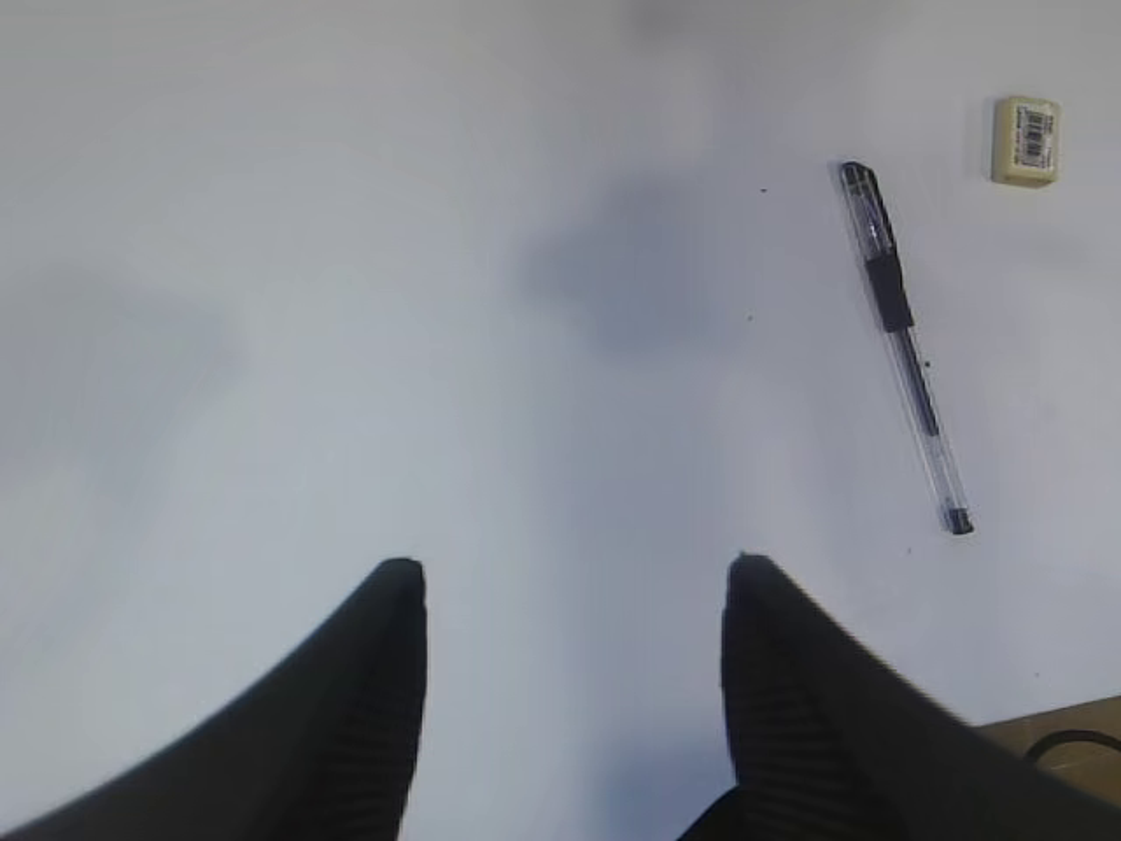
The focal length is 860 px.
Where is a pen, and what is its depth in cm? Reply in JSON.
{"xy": [901, 344], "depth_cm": 34.3}
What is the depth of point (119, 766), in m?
0.293
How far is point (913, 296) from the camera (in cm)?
34.7
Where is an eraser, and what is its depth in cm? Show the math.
Position in the image: (1023, 139)
Endpoints: (1023, 186), (1027, 98)
Size in the image = √((1027 - 1023)² + (186 - 98)²) = 88 px
Physical size ≈ 3.5 cm
Depth = focal length · physical size / size in the image = 860 · 3.5 / 88 = 34.2 cm
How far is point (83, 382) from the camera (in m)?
0.297
